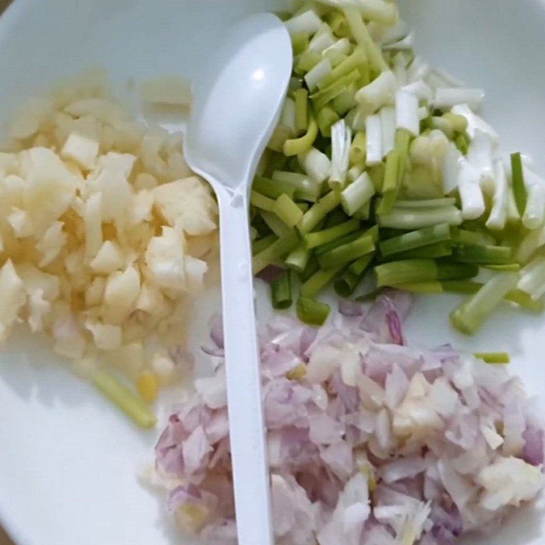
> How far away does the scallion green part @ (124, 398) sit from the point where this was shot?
Roughly 41.6 cm.
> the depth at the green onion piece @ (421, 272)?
Roughly 43.6 cm.
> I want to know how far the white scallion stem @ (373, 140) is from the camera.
Roughly 43.7 cm.
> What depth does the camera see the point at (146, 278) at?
Roughly 42.0 cm.
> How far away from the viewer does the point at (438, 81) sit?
Roughly 46.4 cm.
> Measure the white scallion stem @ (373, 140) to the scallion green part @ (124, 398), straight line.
Roughly 12.7 cm.
